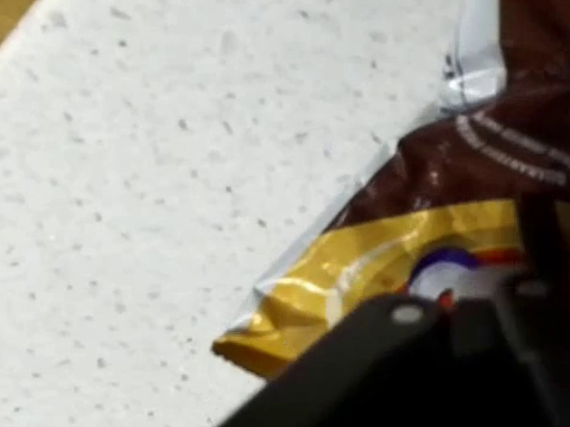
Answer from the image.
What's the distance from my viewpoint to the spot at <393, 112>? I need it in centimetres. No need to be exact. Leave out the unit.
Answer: 18
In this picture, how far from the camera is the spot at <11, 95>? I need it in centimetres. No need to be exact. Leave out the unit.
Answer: 21
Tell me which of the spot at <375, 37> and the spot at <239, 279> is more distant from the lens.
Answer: spot at <239, 279>
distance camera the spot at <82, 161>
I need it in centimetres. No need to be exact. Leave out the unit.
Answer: 22
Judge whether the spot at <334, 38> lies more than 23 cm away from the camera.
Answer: no
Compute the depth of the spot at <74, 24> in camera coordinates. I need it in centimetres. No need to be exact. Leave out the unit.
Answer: 20
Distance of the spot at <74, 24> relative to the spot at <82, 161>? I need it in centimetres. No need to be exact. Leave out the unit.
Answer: 4
